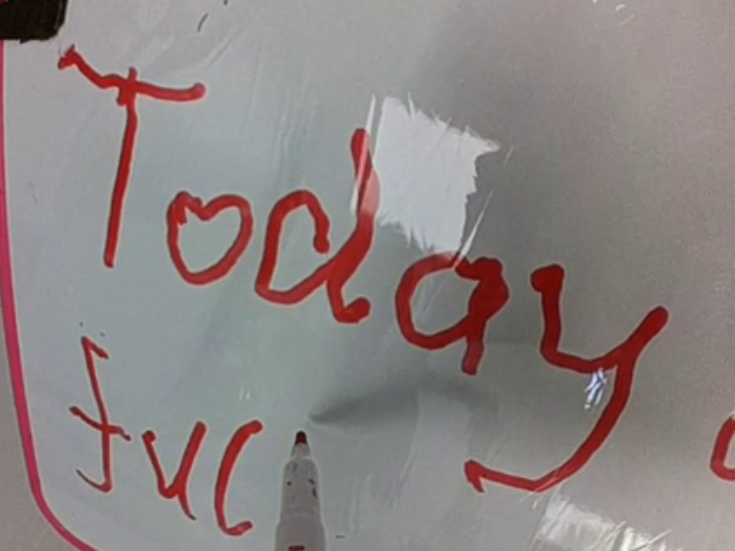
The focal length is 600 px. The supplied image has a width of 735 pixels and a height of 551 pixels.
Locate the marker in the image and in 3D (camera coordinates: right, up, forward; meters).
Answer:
(291, 532), at (-0.015, -0.052, 0.112)

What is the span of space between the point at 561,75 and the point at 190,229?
3.68 inches

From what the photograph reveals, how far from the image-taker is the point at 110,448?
0.189 m

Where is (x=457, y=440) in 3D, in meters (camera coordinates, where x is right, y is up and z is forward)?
(0.022, -0.040, 0.142)

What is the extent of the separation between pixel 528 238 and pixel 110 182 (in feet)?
0.346

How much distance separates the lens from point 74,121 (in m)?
0.144

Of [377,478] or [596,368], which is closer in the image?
[596,368]

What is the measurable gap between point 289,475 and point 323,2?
0.103 metres

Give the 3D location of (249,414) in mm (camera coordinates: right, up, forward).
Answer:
(-33, -38, 161)

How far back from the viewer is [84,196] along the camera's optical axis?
0.152m

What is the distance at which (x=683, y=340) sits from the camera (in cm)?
11.6

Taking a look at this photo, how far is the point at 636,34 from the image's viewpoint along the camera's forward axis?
99 mm

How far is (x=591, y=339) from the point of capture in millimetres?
123

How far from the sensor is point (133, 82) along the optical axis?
0.134 m

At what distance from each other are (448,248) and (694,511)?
91mm

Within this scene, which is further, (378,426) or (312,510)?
(378,426)

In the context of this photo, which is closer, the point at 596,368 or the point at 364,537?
the point at 596,368

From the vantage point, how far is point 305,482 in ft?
0.420
